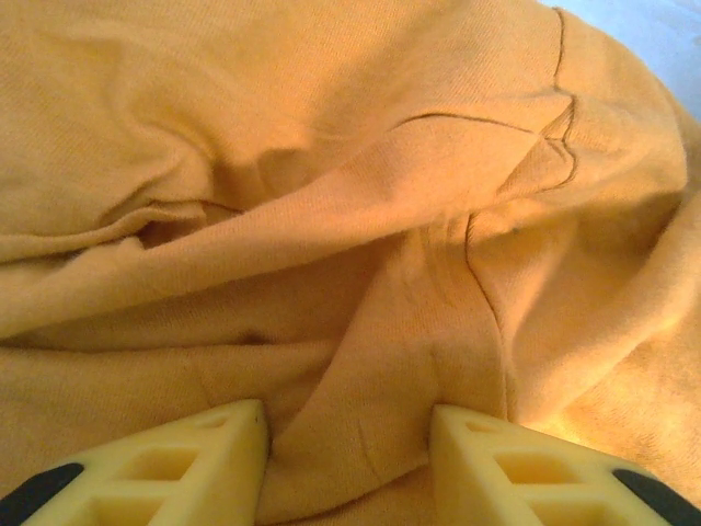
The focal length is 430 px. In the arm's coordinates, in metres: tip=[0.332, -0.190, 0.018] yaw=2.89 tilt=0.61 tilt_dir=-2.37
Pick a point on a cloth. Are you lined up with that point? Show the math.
Cloth: pixel (354, 214)
Going straight down, the gripper lands at: (346, 424)
Error right in the image ≈ -0.004 m
Error up in the image ≈ 0.043 m
Image right, in the arm's axes = (cos(yaw), sin(yaw)) = (cos(2.89), sin(2.89)) = (-0.969, 0.249)
Image up, in the arm's axes = (-sin(yaw), cos(yaw)) = (-0.249, -0.969)
Move = error right · image right + error up · image up = -0.004 · (-0.969, 0.249) + 0.043 · (-0.249, -0.969) = (-0.007, -0.043) m
Target = tip + move = (0.332, -0.190) + (-0.007, -0.043) = (0.325, -0.233) m
Distance to move = √((-0.007)² + (-0.043)²) = 0.044 m
Lined up (within 0.02 m)? 0.044 ≥ 0.02, so no
